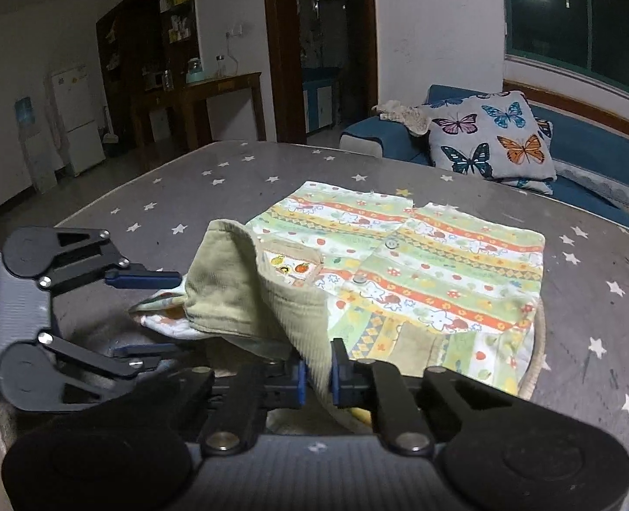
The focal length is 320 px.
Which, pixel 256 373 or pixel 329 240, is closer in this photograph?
pixel 256 373

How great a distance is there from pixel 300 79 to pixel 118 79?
9.390 feet

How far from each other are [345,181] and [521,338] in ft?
1.18

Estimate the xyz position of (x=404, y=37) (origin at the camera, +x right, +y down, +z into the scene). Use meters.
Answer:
(0.541, -1.336, 1.583)

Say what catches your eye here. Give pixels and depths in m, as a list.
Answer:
- cushion (491, 132): 1.247 m
- table (230, 184): 0.519 m
- garment (425, 263): 0.318 m

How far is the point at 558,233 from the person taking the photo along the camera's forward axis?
13.79 inches

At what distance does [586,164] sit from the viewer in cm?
122.1

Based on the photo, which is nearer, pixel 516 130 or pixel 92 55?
pixel 516 130

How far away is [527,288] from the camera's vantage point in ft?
0.86

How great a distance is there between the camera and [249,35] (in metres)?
2.11

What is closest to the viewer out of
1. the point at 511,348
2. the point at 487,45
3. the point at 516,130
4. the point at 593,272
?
the point at 511,348

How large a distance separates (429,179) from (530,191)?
1.10 m

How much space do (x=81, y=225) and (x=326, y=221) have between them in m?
0.43

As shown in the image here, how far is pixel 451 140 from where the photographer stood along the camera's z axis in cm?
130.9

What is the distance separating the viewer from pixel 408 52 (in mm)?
1634

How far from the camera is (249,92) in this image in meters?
2.41

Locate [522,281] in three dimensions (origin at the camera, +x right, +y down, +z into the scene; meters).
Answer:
(0.207, 0.024, 0.273)

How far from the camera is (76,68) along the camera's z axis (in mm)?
2860
